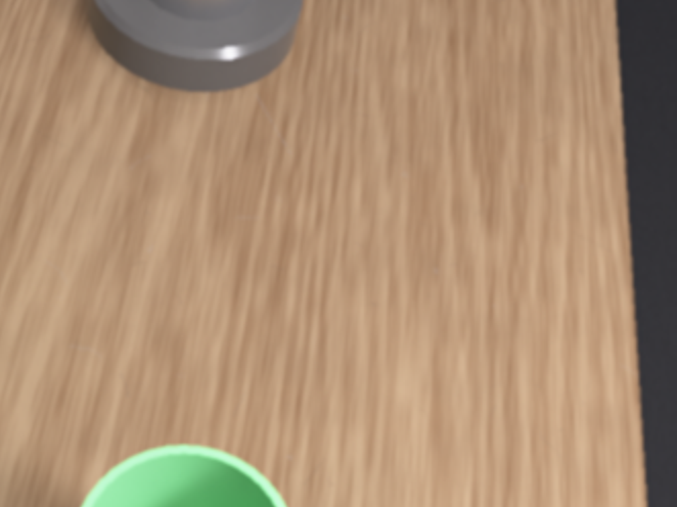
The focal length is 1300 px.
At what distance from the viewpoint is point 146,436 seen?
61.1 centimetres

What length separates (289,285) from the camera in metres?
0.675

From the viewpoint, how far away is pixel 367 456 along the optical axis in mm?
626

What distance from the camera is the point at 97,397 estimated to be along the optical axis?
618mm

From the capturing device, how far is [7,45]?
2.410 ft

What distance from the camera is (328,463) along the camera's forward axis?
0.620 meters

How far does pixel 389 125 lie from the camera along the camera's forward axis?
75.3 cm
